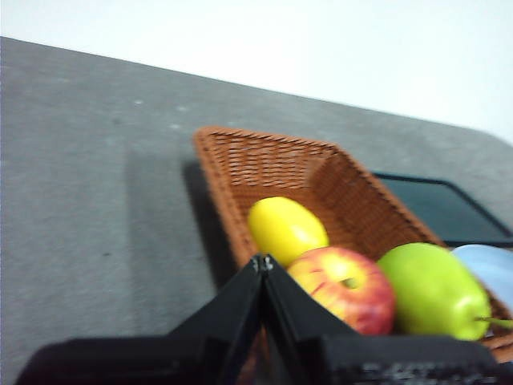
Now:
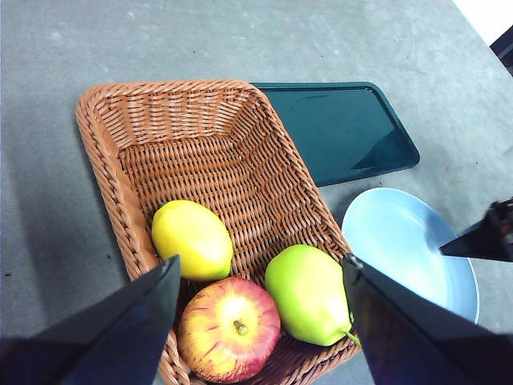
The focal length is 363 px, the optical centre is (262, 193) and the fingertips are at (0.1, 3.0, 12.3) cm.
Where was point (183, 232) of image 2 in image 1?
[281, 215]
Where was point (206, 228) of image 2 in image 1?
[302, 218]
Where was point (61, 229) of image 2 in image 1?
[160, 231]
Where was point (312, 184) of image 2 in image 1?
[407, 209]
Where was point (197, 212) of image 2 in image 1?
[293, 205]
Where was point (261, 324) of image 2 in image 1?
[372, 283]
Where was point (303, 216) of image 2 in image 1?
[402, 240]
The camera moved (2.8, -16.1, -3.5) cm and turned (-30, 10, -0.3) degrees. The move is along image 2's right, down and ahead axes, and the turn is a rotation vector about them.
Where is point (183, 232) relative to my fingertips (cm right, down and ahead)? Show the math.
Match in image 1: (281, 215)
Lens distortion: small
With the camera's turn undone = (281, 215) rotated by (30, -10, 0.3) degrees = (215, 11)
Shift in y = 11 - 232 = -221 px
Pixels from centre = 11 - 193 = -182 px
Depth = (focal length * move down - pixels from centre * move ahead) / shift = (363 * (-16.1) - (-182) * (-3.5)) / (-221) = (-5844.3 - 637) / (-221) = -6481.3 / (-221) = 29.3 cm
Right of the camera = (x - centre x) * depth / focal length = (183 - 262) * 29.3 / 363 = -6.4 cm
Down from the camera = (y - centre y) * depth / focal length = (232 - 193) * 29.3 / 363 = 3.1 cm
Offset = (right, down, depth) - fingertips = (-6.4, 3.1, 29.3) - (0.1, 3.0, 12.3) = (-6.5, 0.1, 17.0) cm
If I closed now, would that point be between the fingertips? no
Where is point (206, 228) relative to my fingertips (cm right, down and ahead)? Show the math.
Match in image 1: (302, 218)
Lens distortion: small
With the camera's turn undone = (302, 218) rotated by (30, -10, 0.3) degrees = (238, 15)
Shift in y = 15 - 228 = -213 px
Pixels from centre = 15 - 193 = -178 px
Depth = (focal length * move down - pixels from centre * move ahead) / shift = (363 * (-16.1) - (-178) * (-3.5)) / (-213) = (-5844.3 - 623) / (-213) = -6467.3 / (-213) = 30.4 cm
Right of the camera = (x - centre x) * depth / focal length = (206 - 262) * 30.4 / 363 = -4.7 cm
Down from the camera = (y - centre y) * depth / focal length = (228 - 193) * 30.4 / 363 = 2.9 cm
Offset = (right, down, depth) - fingertips = (-4.7, 2.9, 30.4) - (0.1, 3.0, 12.3) = (-4.8, -0.1, 18.1) cm
If I closed now, would that point be between the fingertips? no
